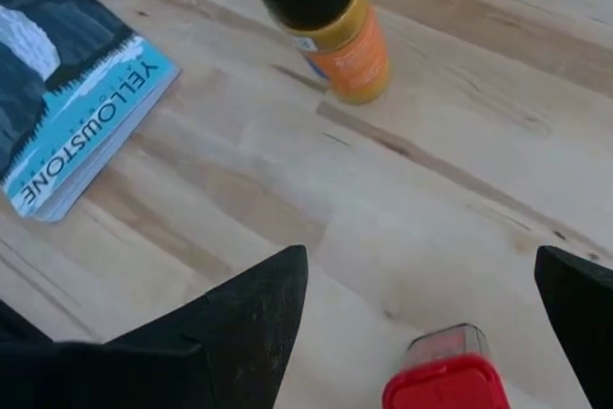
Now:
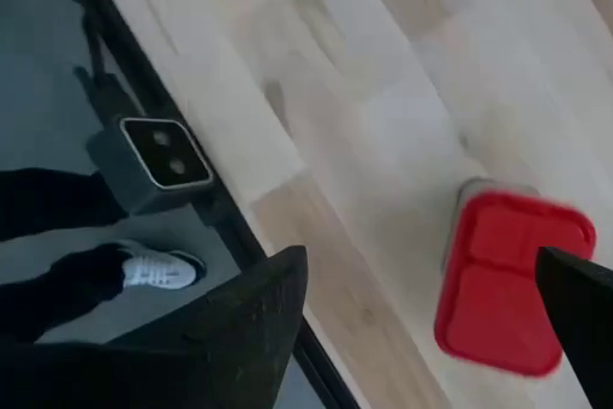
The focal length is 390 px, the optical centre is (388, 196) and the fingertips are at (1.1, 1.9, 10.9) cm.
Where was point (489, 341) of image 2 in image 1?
out of view
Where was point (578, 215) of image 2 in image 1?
[473, 359]
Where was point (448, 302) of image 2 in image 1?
out of view
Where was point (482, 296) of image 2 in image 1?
out of view
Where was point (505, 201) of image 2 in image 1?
[409, 378]
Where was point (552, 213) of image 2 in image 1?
[449, 370]
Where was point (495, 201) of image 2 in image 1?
[401, 382]
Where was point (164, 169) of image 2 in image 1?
out of view
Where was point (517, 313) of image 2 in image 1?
out of view
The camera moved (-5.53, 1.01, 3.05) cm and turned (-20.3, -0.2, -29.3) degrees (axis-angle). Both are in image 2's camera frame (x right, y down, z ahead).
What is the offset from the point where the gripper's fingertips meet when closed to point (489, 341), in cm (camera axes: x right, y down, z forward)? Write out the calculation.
In image 1: out of view, so can't triangulate
Depth ≈ 14.3 cm
Right of the camera = (x - centre x) * depth / focal length = (489 - 388) * 14.3 / 390 = 3.7 cm
Down from the camera = (y - centre y) * depth / focal length = (341 - 196) * 14.3 / 390 = 5.3 cm
From the fingertips = (right, down, depth) - fingertips = (3.7, 5.3, 14.3) - (1.1, 1.9, 10.9) = (2.6, 3.4, 3.4) cm
Between the fingers? no
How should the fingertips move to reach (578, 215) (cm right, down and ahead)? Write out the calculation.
In image 1: (473, 359)
Lens distortion: small
With the camera's turn undone = (473, 359) rotated by (20.3, 0.2, 29.3) degrees = (417, 236)
Shift in x = 417 - 578 = -161 px
Pixels from centre = 417 - 388 = 29 px
Depth = (focal length * move right - pixels from centre * move ahead) / shift = (390 * (-5.53) - 29 * 3.05) / (-161) = (-2156.7 - 88.45) / (-161) = -2245.15 / (-161) = 13.9 cm
Right of the camera = (x - centre x) * depth / focal length = (578 - 388) * 13.9 / 390 = 6.8 cm
Down from the camera = (y - centre y) * depth / focal length = (215 - 196) * 13.9 / 390 = 0.7 cm
From the fingertips = (right, down, depth) - fingertips = (6.8, 0.7, 13.9) - (1.1, 1.9, 10.9) = (5.7, -1.2, 3.0) cm
Between the fingers? no
